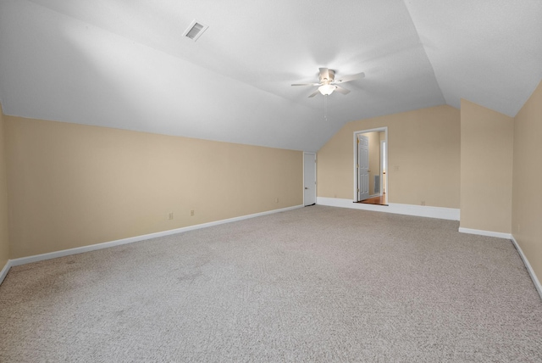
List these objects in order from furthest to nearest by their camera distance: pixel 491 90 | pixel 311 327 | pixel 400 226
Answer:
pixel 400 226
pixel 491 90
pixel 311 327

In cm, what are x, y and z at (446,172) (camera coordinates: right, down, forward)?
(419, -21, 529)

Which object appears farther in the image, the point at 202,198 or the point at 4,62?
the point at 202,198

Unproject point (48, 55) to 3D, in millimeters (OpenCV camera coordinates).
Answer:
(-2454, -1389, 2451)

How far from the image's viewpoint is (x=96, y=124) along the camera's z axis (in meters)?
3.45

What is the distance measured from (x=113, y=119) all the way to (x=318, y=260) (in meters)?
3.75

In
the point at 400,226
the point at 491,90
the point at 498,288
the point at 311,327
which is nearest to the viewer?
the point at 311,327

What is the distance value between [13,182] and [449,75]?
6.14m

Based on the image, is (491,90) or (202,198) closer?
(491,90)

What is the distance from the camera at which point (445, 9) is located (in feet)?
5.98

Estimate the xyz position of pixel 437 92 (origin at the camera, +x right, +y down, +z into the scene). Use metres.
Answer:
(3.30, -1.77, 4.41)

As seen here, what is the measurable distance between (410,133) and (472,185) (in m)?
2.21

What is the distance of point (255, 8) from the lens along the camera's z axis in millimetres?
2088

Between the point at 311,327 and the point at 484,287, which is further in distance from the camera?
the point at 484,287

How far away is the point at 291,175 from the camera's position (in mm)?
6922

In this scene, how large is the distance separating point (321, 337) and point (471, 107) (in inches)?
188

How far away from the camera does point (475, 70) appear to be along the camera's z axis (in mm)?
2689

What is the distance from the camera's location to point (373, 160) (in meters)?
8.34

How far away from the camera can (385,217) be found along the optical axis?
18.1 ft

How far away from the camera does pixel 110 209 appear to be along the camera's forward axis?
11.8ft

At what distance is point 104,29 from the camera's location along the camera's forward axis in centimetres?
242

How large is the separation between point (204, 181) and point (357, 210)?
438 cm

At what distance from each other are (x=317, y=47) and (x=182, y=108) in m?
2.40
